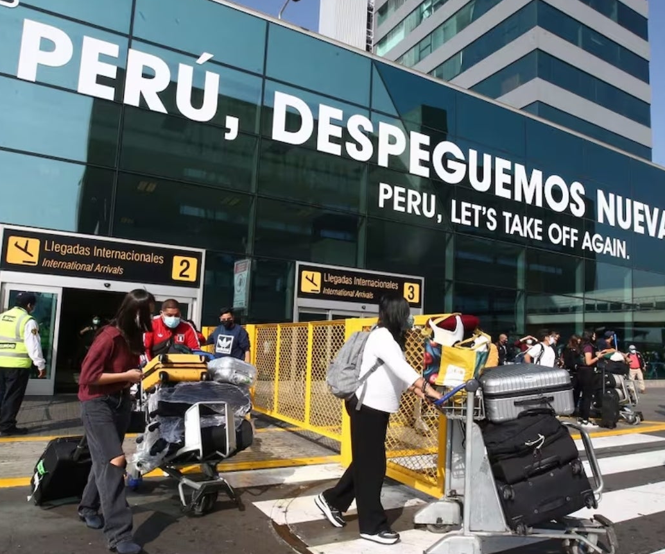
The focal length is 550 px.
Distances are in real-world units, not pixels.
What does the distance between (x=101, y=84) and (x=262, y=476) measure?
10.0 m

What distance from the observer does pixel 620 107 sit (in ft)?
114

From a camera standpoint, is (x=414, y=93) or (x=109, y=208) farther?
(x=414, y=93)

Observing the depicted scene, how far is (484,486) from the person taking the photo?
3325 mm

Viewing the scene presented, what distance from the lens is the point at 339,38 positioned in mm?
45348

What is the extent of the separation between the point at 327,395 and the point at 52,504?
146 inches

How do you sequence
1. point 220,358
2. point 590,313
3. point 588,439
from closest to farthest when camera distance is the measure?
point 588,439 → point 220,358 → point 590,313

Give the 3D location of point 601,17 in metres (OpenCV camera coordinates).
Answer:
(16.56, -15.97, 34.36)

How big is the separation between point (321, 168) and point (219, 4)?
4.71m

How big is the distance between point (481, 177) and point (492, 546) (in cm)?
1535

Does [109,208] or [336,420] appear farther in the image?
[109,208]

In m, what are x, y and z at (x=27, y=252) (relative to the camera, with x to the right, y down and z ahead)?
(-6.08, -0.49, 10.99)

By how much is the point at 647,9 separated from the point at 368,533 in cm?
4471

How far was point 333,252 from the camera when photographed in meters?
14.9

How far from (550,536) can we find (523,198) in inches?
663

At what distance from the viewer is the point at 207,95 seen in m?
13.4

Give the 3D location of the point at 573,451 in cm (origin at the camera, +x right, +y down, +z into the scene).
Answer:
(145, 106, 336)

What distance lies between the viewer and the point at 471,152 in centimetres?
1781

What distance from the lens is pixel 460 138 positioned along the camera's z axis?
17.6 metres

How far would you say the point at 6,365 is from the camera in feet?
22.3

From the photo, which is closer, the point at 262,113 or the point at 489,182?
the point at 262,113

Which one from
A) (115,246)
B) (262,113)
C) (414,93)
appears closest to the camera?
(115,246)

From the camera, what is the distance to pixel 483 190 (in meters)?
17.9
